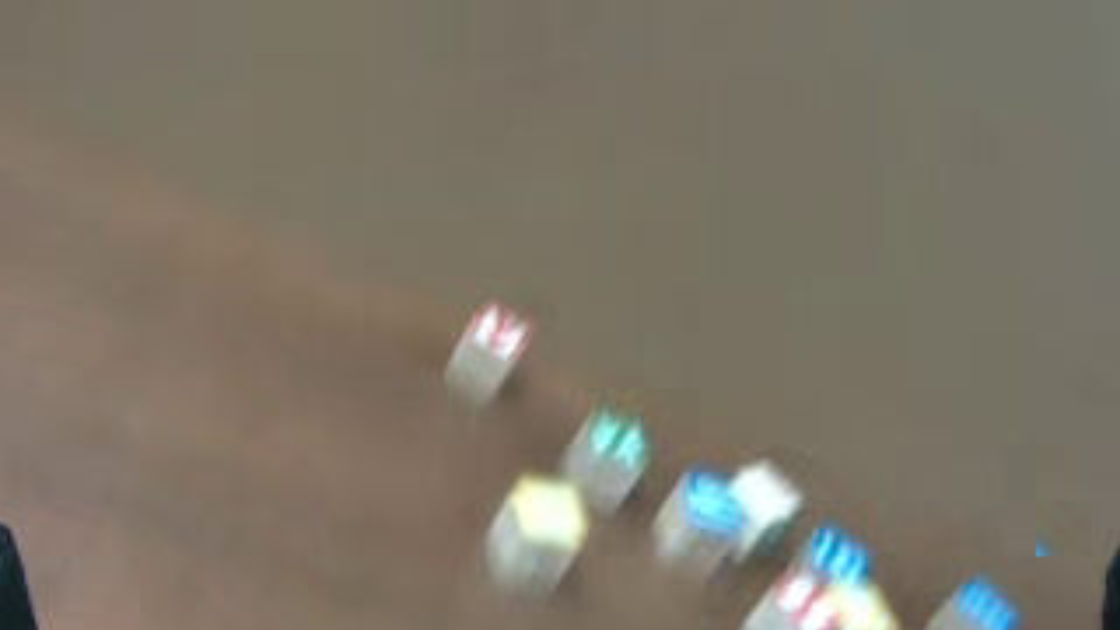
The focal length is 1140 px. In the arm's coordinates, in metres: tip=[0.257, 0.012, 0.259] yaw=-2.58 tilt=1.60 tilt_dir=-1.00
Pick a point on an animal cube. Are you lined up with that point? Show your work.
Animal cube: at (537, 533)
Going straight down, the gripper lands: below the image
Gap right in the image: about 0.104 m
Gap up in the image: about 0.313 m
Image right, in the arm's axes = (cos(yaw), sin(yaw)) = (cos(-2.58), sin(-2.58)) = (-0.846, -0.533)
Image up, in the arm's axes = (-sin(yaw), cos(yaw)) = (0.533, -0.846)
Move = gap right * image right + gap up * image up = 0.104 * (-0.846, -0.533) + 0.313 * (0.533, -0.846) = (0.079, -0.320) m
Goal = tip + move = (0.257, 0.012) + (0.079, -0.320) = (0.336, -0.308) m
Distance to move = sqrt(0.079^2 + (-0.320)^2) = 0.330 m
Lined up (within 0.02 m)? 0.330 >= 0.02, so no
